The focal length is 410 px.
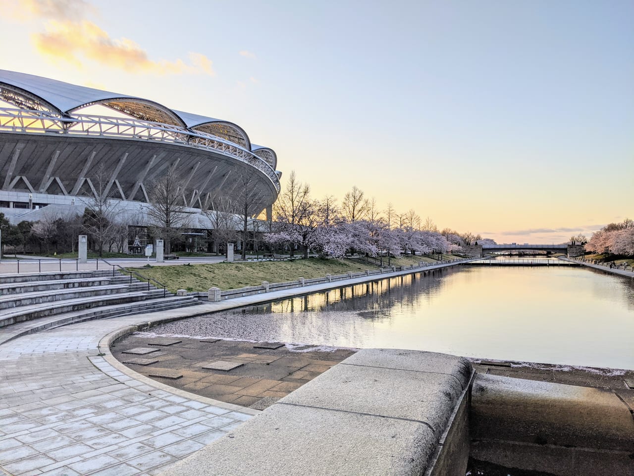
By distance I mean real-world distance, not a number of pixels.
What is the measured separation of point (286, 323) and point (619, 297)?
1019 inches

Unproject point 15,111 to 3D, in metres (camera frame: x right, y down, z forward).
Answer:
(-47.11, -19.71, 64.38)

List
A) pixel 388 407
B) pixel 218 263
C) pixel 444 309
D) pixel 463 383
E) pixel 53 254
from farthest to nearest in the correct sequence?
pixel 53 254, pixel 218 263, pixel 444 309, pixel 463 383, pixel 388 407

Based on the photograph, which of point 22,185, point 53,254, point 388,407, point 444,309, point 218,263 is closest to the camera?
point 388,407

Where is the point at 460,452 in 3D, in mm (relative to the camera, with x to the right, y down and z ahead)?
(1538, 2303, 4418)

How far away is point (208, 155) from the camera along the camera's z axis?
74875 millimetres

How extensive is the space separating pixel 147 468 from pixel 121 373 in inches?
190

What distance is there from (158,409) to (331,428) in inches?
173

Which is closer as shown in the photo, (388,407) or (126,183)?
(388,407)

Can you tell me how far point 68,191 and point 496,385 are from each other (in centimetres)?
7910

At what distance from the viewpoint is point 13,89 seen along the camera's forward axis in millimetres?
63375

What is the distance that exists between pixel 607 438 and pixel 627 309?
956 inches

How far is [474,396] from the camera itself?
5352mm

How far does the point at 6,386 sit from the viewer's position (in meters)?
7.86

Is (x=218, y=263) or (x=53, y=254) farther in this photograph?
(x=53, y=254)

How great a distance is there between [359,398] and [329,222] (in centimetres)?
5152

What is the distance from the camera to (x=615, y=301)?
27.4 m

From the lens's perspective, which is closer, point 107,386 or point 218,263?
point 107,386

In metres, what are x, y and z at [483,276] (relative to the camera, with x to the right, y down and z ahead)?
(21.65, 5.00, 53.66)

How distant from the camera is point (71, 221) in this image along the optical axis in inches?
2051

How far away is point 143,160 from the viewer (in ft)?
232

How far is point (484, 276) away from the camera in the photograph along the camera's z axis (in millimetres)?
52750

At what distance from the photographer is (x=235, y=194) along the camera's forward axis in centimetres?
7831
